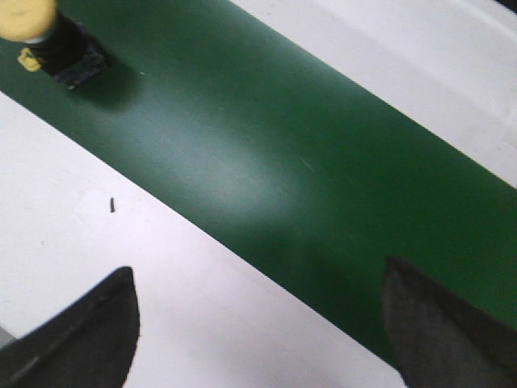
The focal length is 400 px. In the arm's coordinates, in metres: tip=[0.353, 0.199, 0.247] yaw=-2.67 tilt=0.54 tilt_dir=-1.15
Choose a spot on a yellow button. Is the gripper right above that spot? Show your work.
Yellow button: at (26, 19)
Spot straight below the gripper: (258, 273)
Offset right in the image ≈ -0.118 m
Offset up in the image ≈ 0.134 m
Image right, in the arm's axes = (cos(yaw), sin(yaw)) = (cos(-2.67), sin(-2.67)) = (-0.891, -0.454)
Image up, in the arm's axes = (-sin(yaw), cos(yaw)) = (0.454, -0.891)
Move = offset right × image right + offset up × image up = -0.118 × (-0.891, -0.454) + 0.134 × (0.454, -0.891) = (0.166, -0.066) m
Goal = tip + move = (0.353, 0.199) + (0.166, -0.066) = (0.519, 0.133) m
Length of the move = √(0.166² + (-0.066)²) = 0.179 m
Lined up (within 0.02 m)? 0.179 ≥ 0.02, so no
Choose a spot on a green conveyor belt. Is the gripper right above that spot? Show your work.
Green conveyor belt: at (302, 171)
Spot straight below the gripper: (258, 273)
Offset right in the image ≈ 0.033 m
Offset up in the image ≈ 0.070 m
Image right, in the arm's axes = (cos(yaw), sin(yaw)) = (cos(-2.67), sin(-2.67)) = (-0.891, -0.454)
Image up, in the arm's axes = (-sin(yaw), cos(yaw)) = (0.454, -0.891)
Move = offset right × image right + offset up × image up = 0.033 × (-0.891, -0.454) + 0.070 × (0.454, -0.891) = (0.002, -0.077) m
Goal = tip + move = (0.353, 0.199) + (0.002, -0.077) = (0.355, 0.122) m
Length of the move = √(0.002² + (-0.077)²) = 0.077 m
Lined up (within 0.02 m)? 0.077 ≥ 0.02, so no
